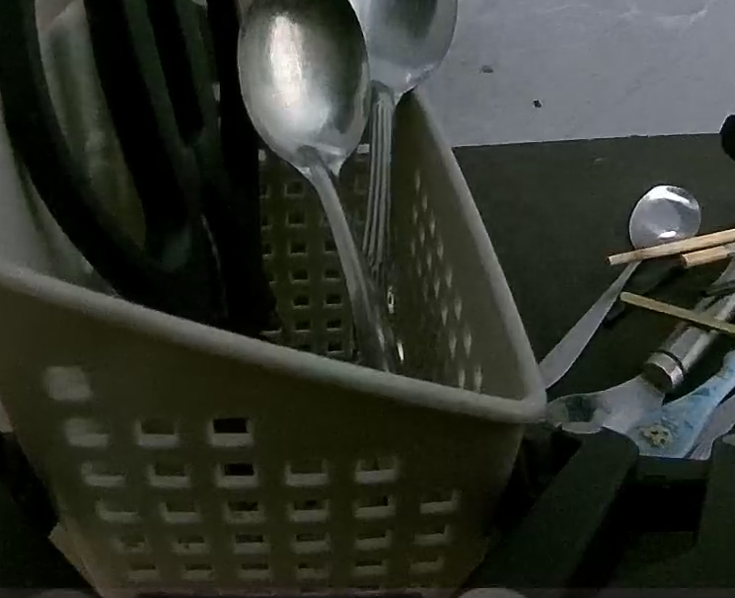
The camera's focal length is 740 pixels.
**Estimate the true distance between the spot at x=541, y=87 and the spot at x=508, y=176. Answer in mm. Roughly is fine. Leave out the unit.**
63

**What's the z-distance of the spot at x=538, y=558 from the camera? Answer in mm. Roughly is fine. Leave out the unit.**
76

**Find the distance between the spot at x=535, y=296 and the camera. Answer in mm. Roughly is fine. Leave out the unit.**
337

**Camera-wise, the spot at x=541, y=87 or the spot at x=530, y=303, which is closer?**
spot at x=530, y=303

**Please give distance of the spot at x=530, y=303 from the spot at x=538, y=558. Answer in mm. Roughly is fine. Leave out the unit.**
264

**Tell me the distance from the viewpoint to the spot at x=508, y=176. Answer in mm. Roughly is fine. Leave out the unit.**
423

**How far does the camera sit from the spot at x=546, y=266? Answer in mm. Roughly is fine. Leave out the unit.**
354

